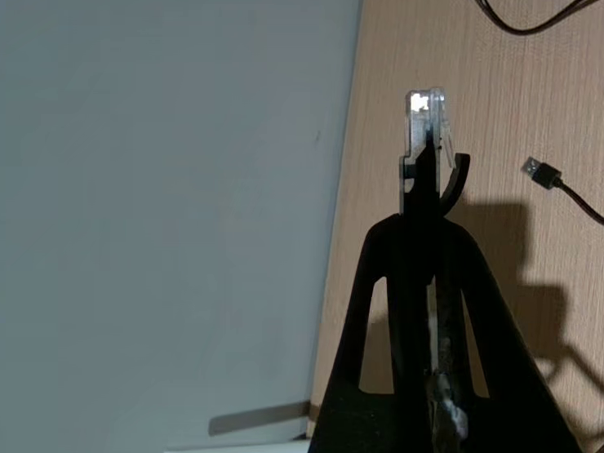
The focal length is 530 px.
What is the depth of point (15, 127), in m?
0.268
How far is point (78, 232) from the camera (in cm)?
30.2
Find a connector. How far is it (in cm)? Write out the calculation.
Location: (539, 170)
Opposite edges: (524, 165), (560, 183)
Size in pixels = √((560 - 524)² + (183 - 165)²) = 40 px
Physical size ≈ 3.2 cm
Depth = focal length · physical size / size in pixels = 530 · 3.2 / 40 = 42.4 cm
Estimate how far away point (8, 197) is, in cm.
26.8
